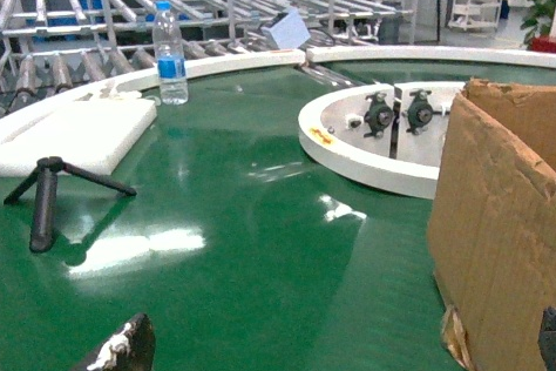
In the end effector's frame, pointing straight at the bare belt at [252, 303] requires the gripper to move down.
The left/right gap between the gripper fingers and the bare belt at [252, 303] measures 6.4 cm to the left.
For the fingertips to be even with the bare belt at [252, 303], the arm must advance 28.5 cm.
